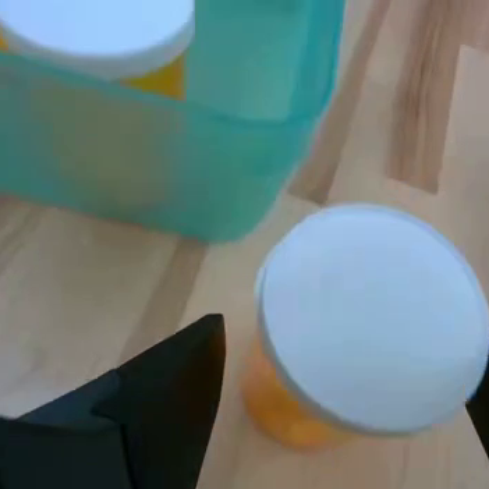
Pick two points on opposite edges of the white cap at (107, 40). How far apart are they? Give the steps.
Real size ≈ 4.3 cm
Edge pixels: (4, 40), (191, 40)
Size in pixels = 191 − 4 = 187 px
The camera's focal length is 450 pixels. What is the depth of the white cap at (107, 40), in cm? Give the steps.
Depth = focal length × real size / size in pixels = 450 × 4.3 / 187 = 10.3 cm
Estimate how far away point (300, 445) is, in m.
0.134
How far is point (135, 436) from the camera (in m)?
0.063
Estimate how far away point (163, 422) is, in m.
0.072
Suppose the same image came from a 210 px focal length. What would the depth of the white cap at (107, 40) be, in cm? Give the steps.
Depth = focal length × real size / size in pixels = 210 × 4.3 / 187 = 4.8 cm
